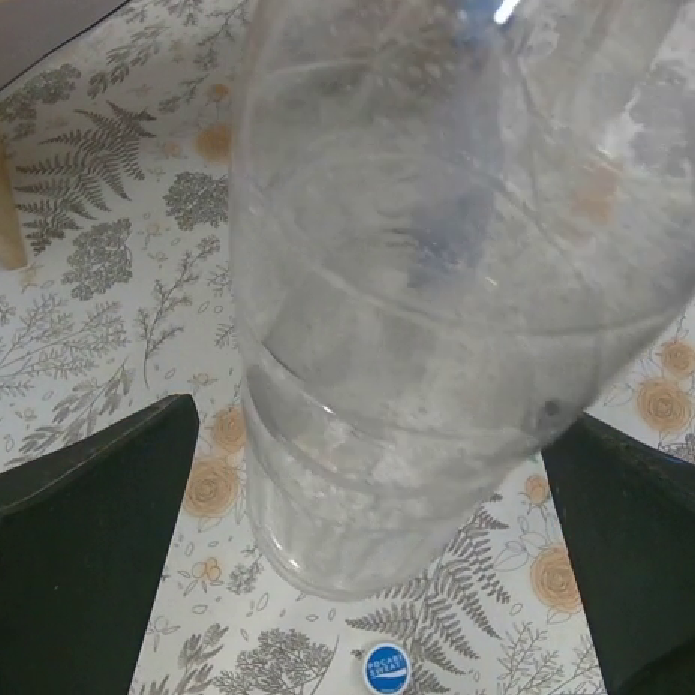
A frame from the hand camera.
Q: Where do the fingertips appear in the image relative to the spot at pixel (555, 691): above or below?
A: above
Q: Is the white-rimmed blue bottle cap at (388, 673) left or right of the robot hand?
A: right
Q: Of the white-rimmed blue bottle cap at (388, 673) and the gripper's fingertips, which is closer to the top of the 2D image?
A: the gripper's fingertips
